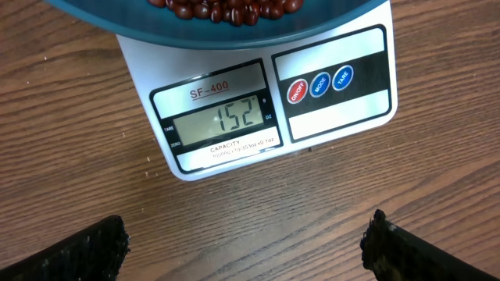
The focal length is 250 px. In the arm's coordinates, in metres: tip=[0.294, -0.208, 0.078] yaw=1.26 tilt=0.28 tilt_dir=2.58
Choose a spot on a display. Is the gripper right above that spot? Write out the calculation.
Display: pixel (230, 117)
Going straight down, the gripper lands at: (241, 166)
Gap right in the image ≈ -0.008 m
Gap up in the image ≈ 0.036 m
Image right, in the arm's axes = (cos(yaw), sin(yaw)) = (cos(1.26), sin(1.26)) = (0.306, 0.952)
Image up, in the arm's axes = (-sin(yaw), cos(yaw)) = (-0.952, 0.306)
Move = gap right · image right + gap up · image up = -0.008 · (0.306, 0.952) + 0.036 · (-0.952, 0.306) = (-0.037, 0.003) m
New position = tip + move = (0.294, -0.208) + (-0.037, 0.003) = (0.257, -0.205) m
Distance to move = √((-0.037)² + 0.003²) = 0.037 m
Lined up (within 0.02 m)? 0.037 ≥ 0.02, so no
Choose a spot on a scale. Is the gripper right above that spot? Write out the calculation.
Scale: pixel (244, 105)
Going straight down, the gripper lands at: (241, 166)
Gap right in the image ≈ 0.001 m
Gap up in the image ≈ 0.043 m
Image right, in the arm's axes = (cos(yaw), sin(yaw)) = (cos(1.26), sin(1.26)) = (0.306, 0.952)
Image up, in the arm's axes = (-sin(yaw), cos(yaw)) = (-0.952, 0.306)
Move = gap right · image right + gap up · image up = 0.001 · (0.306, 0.952) + 0.043 · (-0.952, 0.306) = (-0.041, 0.014) m
New position = tip + move = (0.294, -0.208) + (-0.041, 0.014) = (0.253, -0.194) m
Distance to move = √((-0.041)² + 0.014²) = 0.043 m
Lined up (within 0.02 m)? 0.043 ≥ 0.02, so no
